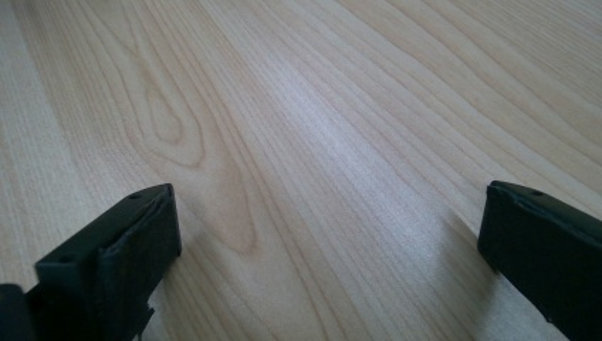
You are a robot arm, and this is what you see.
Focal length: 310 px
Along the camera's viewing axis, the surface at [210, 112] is 11.9cm out.
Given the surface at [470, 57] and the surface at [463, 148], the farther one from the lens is the surface at [470, 57].
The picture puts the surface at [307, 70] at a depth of 12.9cm.
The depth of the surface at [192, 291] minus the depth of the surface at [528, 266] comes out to 2.0cm.
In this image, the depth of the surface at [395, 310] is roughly 8.7cm.
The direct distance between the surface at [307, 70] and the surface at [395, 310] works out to 9.5cm.
